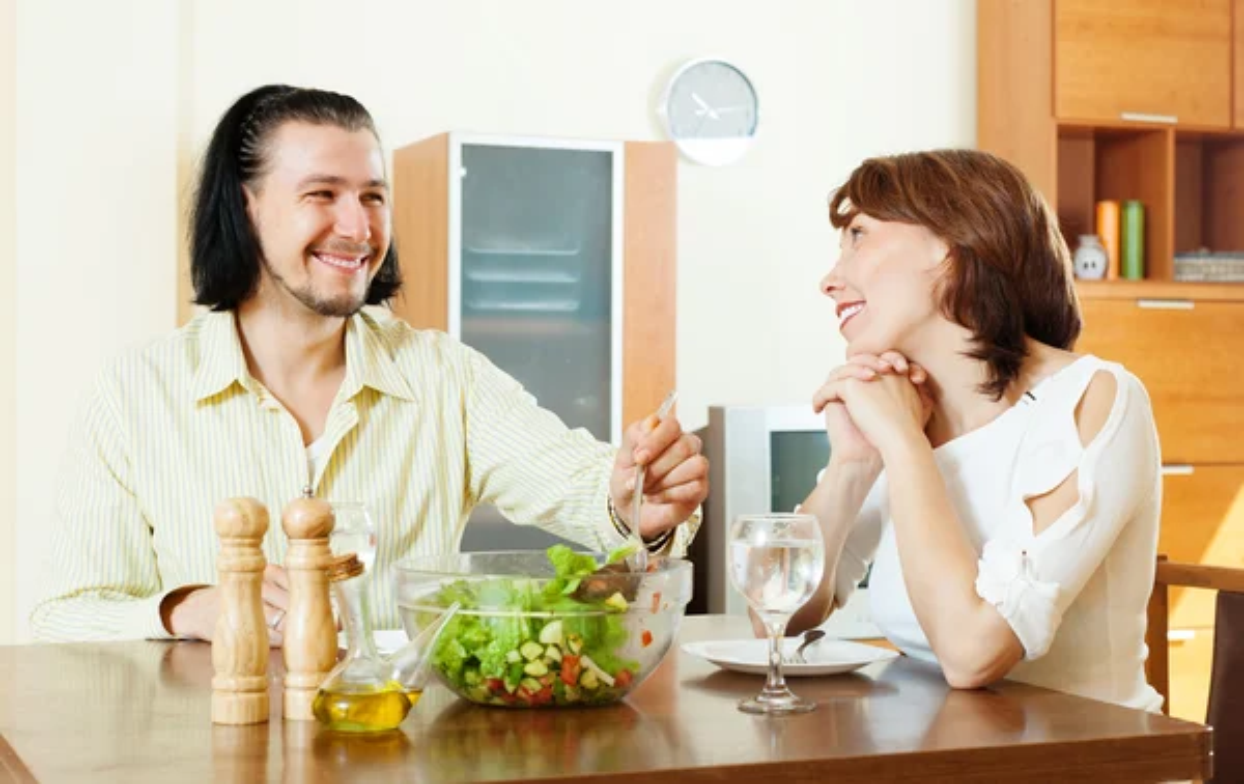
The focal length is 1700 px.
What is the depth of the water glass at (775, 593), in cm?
155.2
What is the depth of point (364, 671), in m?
1.450
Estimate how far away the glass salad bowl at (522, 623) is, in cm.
151.5
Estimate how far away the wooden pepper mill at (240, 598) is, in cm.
147.2
